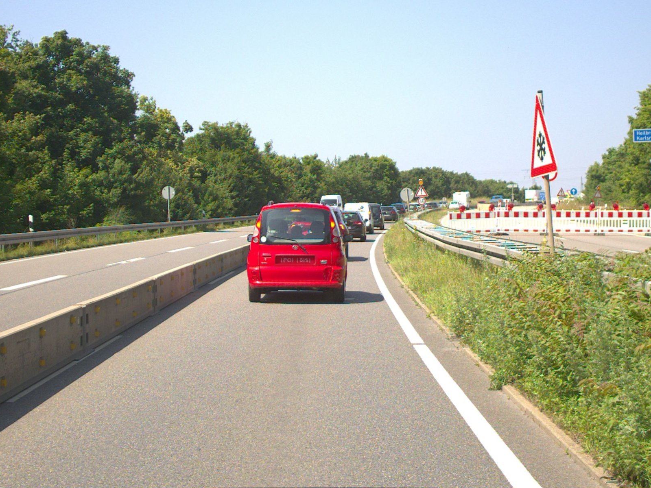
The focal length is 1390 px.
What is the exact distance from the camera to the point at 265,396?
11312 millimetres

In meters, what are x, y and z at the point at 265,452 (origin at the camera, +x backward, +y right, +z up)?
(-8.79, -0.38, -1.30)

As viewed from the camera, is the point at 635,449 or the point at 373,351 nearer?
the point at 635,449

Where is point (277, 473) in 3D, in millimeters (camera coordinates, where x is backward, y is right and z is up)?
(-8050, -275, -1319)

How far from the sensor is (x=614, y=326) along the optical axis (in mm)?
8988

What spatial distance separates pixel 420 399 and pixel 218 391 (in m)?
1.72

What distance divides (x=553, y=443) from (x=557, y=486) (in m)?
1.37

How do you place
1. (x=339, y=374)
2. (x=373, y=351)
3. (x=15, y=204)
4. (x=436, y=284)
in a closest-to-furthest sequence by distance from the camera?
(x=339, y=374)
(x=373, y=351)
(x=436, y=284)
(x=15, y=204)

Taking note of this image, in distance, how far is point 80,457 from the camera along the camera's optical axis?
8564 mm

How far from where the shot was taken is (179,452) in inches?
344

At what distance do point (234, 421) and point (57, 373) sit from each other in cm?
307

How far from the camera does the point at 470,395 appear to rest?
11570mm

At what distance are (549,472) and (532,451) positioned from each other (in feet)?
2.43

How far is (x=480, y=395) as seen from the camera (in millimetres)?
11552

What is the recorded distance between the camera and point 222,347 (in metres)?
15.3

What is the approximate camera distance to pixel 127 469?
27.0 ft

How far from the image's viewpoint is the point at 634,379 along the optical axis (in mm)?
8646

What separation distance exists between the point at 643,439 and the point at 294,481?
1972 mm

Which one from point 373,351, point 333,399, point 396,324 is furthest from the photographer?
point 396,324

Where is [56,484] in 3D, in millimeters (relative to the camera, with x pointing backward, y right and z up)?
(-7787, -1501, -1333)

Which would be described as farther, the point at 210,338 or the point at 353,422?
the point at 210,338

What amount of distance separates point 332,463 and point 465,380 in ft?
13.8

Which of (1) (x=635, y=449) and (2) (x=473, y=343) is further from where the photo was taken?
(2) (x=473, y=343)
